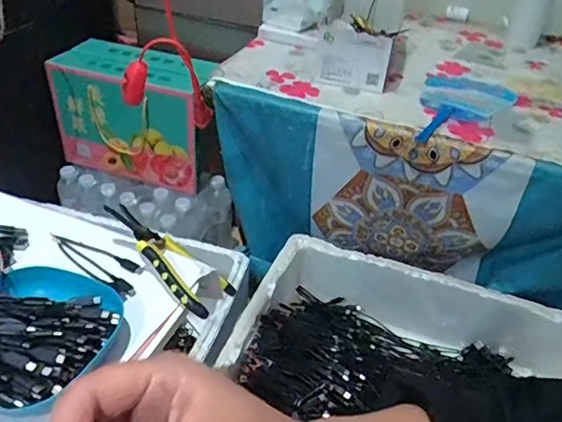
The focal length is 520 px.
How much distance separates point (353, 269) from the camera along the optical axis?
0.893 meters

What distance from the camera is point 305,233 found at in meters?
0.970

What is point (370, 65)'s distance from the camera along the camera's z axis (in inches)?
32.13

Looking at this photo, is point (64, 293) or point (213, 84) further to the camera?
point (213, 84)

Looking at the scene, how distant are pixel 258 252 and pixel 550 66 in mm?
639

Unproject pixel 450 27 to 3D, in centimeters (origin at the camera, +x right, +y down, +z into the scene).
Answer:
(34.8, -37.7, 107.4)

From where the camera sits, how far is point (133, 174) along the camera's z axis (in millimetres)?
1117

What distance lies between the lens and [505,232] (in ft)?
2.715

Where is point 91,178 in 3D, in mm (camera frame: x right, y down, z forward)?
(-411, -71, 1135)

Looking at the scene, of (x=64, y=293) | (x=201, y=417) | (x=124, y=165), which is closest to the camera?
(x=201, y=417)

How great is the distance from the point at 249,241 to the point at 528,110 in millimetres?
541

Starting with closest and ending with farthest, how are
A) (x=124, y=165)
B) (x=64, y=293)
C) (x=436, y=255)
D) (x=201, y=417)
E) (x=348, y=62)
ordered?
1. (x=201, y=417)
2. (x=64, y=293)
3. (x=348, y=62)
4. (x=436, y=255)
5. (x=124, y=165)

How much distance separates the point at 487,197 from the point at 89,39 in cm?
84.7

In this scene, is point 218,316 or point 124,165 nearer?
point 218,316

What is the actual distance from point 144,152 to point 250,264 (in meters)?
0.318

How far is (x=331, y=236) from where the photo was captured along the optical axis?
3.134 feet

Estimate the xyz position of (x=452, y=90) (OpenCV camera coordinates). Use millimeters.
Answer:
(286, -201, 869)

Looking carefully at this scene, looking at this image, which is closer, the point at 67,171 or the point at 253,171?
the point at 253,171

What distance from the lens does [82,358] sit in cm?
42.5

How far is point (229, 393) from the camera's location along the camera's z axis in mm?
252

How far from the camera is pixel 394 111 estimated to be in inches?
33.49

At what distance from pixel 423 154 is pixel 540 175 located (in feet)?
0.526

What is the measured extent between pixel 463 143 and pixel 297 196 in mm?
297
